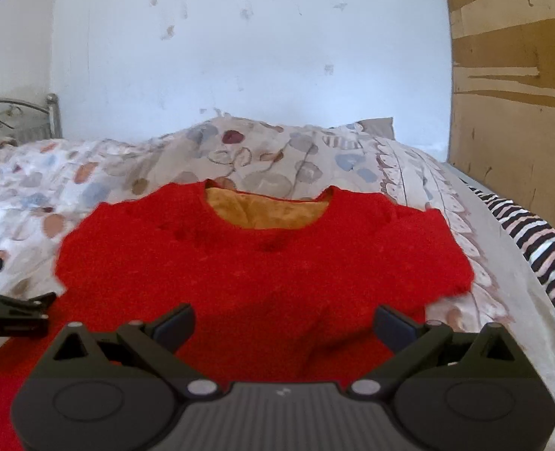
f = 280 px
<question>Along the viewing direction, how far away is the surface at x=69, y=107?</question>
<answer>The surface at x=69, y=107 sits about 131.6 cm away.</answer>
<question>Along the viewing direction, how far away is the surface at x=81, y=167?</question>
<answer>The surface at x=81, y=167 sits about 46.2 cm away.</answer>
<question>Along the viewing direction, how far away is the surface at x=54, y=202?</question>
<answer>The surface at x=54, y=202 sits about 43.2 cm away.</answer>
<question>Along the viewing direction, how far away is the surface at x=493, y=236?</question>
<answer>The surface at x=493, y=236 sits about 31.5 cm away.</answer>
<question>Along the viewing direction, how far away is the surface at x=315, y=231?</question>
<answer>The surface at x=315, y=231 sits about 31.1 cm away.</answer>
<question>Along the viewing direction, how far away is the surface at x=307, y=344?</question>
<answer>The surface at x=307, y=344 sits about 17.7 cm away.</answer>
